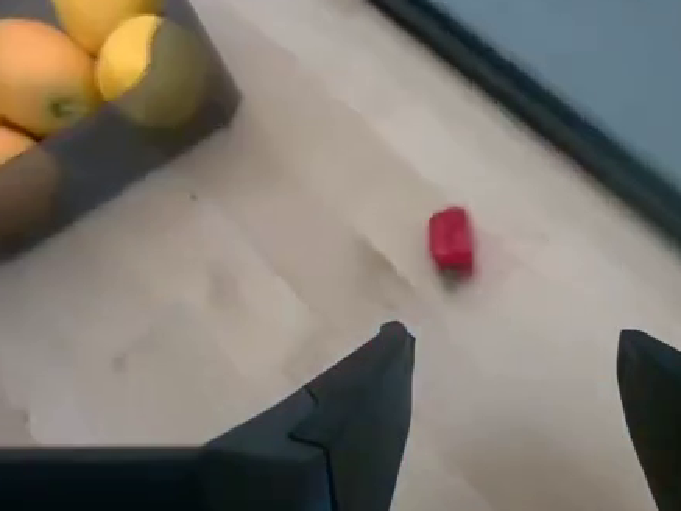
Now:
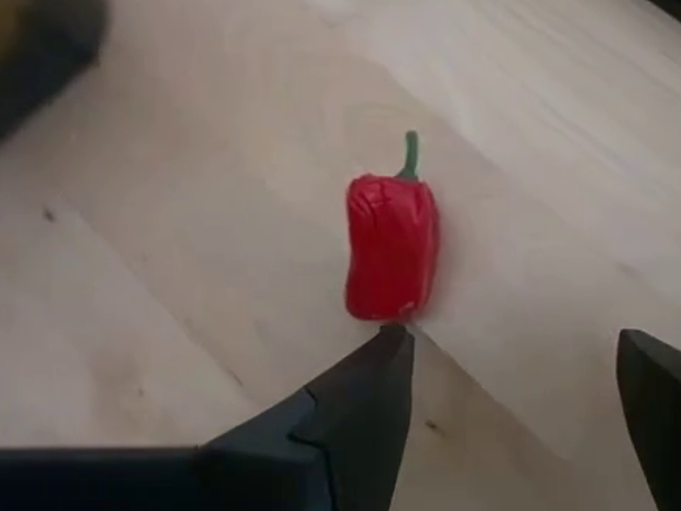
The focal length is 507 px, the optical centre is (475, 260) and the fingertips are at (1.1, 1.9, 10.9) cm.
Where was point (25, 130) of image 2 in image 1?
[186, 155]
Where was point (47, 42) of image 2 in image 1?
[210, 113]
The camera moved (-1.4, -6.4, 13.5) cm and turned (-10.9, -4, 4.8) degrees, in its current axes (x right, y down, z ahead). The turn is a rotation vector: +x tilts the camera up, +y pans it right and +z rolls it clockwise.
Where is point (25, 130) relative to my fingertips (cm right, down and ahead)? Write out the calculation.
Match in image 1: (186, 155)
Lens distortion: small
Corrected for the turn = (186, 155) rotated by (10.9, 4, -4.8) degrees = (205, 80)
Shift in x = 205 − 25 = 180 px
Pixels from centre = 205 − 475 = -270 px
Depth = (focal length × move right − pixels from centre × move ahead) / shift = (507 × (-1.4) − (-270) × 13.5) / 180 = (-709.8 − (-3645)) / 180 = 2935.2 / 180 = 16.3 cm
Right of the camera ≈ -14.7 cm
Down from the camera ≈ -4.2 cm
From the fingertips = (right, down, depth) − fingertips = (-14.7, -4.2, 16.3) − (1.1, 1.9, 10.9) = (-15.8, -6.1, 5.4) cm
Would the fingertips close on that exact spot? no
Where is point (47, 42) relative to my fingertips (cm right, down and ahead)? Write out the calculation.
Match in image 1: (210, 113)
Lens distortion: small
Corrected for the turn = (210, 113) rotated by (10.9, 4, -4.8) degrees = (221, 32)
Shift in x = 221 − 47 = 174 px
Pixels from centre = 221 − 475 = -254 px
Depth = (focal length × move right − pixels from centre × move ahead) / shift = (507 × (-1.4) − (-254) × 13.5) / 174 = (-709.8 − (-3429)) / 174 = 2719.2 / 174 = 15.6 cm
Right of the camera ≈ -13.4 cm
Down from the camera ≈ -6.8 cm
From the fingertips = (right, down, depth) − fingertips = (-13.4, -6.8, 15.6) − (1.1, 1.9, 10.9) = (-14.5, -8.7, 4.7) cm
Would the fingertips close on that exact spot? no
